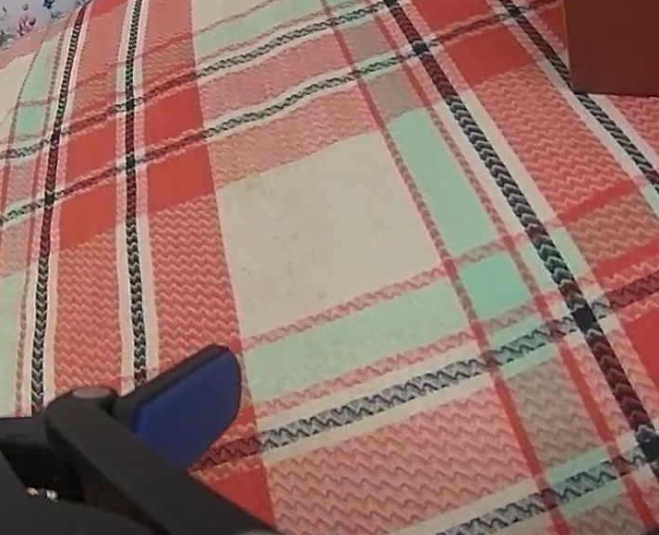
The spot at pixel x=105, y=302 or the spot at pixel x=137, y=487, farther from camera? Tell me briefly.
Farther: the spot at pixel x=105, y=302
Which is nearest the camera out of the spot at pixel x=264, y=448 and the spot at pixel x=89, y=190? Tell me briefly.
The spot at pixel x=264, y=448, I think.
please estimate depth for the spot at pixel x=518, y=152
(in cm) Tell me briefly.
24.9 cm.
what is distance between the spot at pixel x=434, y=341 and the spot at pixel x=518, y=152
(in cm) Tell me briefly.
Just about 8.3 cm.
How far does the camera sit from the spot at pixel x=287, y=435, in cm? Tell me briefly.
Around 21.2 cm.
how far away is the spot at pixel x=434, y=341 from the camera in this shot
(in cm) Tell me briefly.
21.6 cm from the camera.
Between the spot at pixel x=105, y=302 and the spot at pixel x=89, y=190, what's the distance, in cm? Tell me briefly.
I get 7.1 cm.
